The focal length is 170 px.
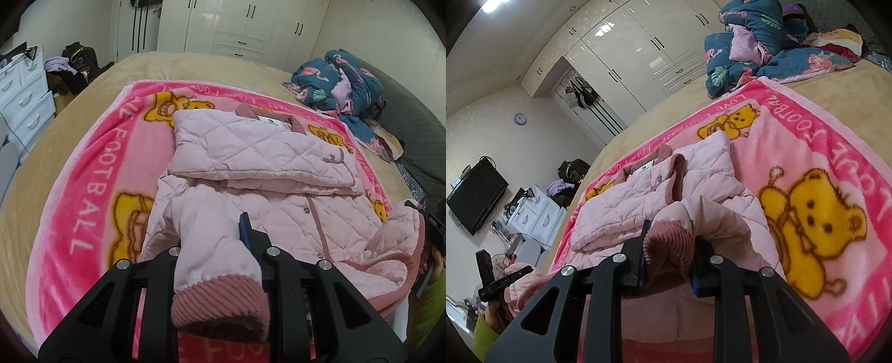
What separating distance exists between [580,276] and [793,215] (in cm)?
24.6

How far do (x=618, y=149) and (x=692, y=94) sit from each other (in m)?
0.665

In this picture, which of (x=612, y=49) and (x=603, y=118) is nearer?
(x=612, y=49)

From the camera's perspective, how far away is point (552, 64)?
5.960 feet

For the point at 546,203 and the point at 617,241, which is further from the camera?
the point at 546,203

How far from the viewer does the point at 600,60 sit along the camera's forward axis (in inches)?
75.94

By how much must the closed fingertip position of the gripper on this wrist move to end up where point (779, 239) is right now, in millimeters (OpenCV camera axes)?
(148, 38, 53)

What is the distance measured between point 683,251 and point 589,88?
3.509 metres

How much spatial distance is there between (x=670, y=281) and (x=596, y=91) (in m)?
2.846

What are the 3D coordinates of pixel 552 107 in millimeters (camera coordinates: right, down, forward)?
(-2290, -1508, 2560)

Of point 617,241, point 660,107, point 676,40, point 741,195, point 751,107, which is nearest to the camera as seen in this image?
point 741,195

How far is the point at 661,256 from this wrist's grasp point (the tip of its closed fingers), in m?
0.050

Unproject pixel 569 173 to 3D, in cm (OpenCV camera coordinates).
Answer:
(-137.4, -13.5, 211.1)

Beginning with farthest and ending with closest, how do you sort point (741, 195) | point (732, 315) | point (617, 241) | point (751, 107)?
point (751, 107)
point (617, 241)
point (741, 195)
point (732, 315)

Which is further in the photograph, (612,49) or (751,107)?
(612,49)

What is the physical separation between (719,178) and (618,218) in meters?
0.221

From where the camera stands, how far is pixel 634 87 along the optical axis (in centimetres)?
225.6

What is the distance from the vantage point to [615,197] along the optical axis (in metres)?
0.415

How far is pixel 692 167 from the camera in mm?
340

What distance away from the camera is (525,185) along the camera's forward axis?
1600mm

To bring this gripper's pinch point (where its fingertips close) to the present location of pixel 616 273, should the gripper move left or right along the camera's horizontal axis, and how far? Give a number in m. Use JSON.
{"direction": "left", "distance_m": 0.024}

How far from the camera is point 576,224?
1.701 ft

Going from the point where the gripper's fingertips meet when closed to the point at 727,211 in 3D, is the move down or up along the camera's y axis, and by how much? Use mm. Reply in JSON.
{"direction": "up", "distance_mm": 19}

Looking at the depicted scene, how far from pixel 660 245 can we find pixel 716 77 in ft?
2.663

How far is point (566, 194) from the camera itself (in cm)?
167.3

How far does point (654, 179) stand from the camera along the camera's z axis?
0.375 metres

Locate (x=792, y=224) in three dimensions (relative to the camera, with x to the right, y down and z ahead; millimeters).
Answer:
(167, 55, 180)
